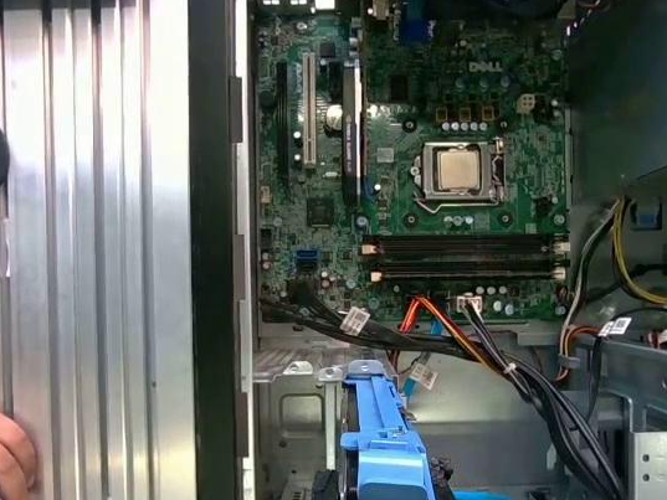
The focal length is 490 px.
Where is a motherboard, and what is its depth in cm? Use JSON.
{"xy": [414, 138], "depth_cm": 38.6}
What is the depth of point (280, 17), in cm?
38.3
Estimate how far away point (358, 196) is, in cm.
32.7
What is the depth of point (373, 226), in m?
0.39
